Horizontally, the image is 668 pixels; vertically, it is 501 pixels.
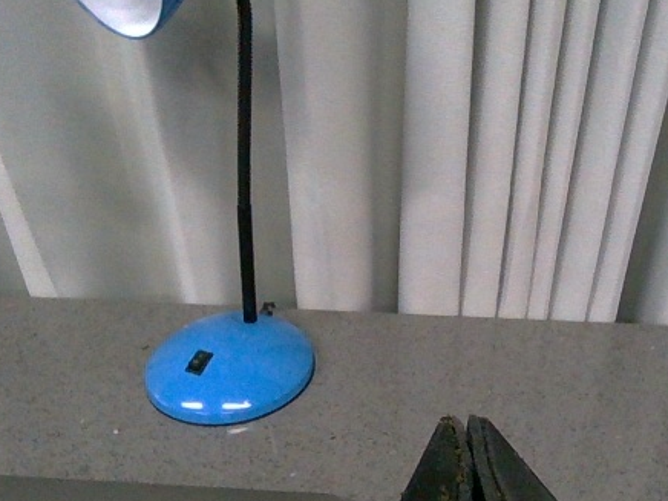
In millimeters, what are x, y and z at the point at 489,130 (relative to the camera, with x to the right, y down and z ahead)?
(126, -96, 491)

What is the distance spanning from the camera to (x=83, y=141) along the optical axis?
1.957ft

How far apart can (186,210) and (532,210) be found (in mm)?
312

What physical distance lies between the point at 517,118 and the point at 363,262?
19.6 cm

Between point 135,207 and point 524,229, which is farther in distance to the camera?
point 135,207

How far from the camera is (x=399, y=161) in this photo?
0.56 metres

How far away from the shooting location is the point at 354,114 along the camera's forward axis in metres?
0.52

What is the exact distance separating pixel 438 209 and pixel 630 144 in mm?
165

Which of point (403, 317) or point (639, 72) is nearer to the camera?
point (639, 72)

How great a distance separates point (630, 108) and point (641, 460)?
27.1cm

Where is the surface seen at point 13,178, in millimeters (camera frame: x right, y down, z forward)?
(-283, -62, 576)

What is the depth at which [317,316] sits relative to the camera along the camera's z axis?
0.60 m

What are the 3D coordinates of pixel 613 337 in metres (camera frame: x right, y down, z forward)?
(0.263, 0.082, 0.545)

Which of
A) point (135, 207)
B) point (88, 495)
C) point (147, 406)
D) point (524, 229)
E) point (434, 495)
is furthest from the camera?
point (135, 207)

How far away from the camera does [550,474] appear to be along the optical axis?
0.40 m

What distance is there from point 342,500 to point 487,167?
0.945 ft

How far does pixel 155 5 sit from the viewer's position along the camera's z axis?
365mm

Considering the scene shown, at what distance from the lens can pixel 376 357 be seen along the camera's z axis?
535 mm

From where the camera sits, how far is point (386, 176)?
0.56m

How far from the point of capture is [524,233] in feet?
1.75

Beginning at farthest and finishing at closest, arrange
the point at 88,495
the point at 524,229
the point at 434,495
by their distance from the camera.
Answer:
the point at 524,229 → the point at 88,495 → the point at 434,495

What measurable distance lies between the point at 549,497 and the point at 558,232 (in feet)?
1.61

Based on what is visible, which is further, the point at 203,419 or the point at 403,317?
the point at 403,317
